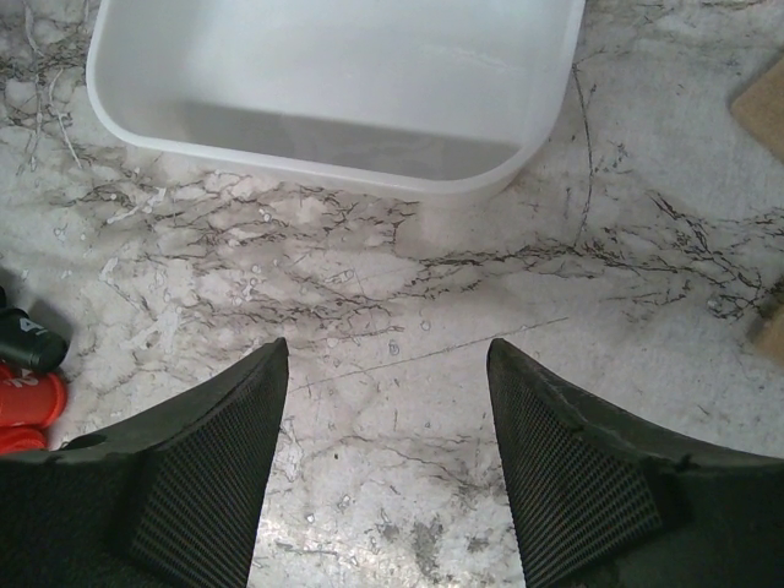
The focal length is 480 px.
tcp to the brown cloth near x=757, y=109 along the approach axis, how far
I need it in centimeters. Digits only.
14.2

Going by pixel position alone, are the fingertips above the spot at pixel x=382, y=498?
yes

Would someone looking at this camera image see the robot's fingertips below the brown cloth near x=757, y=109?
yes

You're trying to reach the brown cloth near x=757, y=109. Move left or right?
right

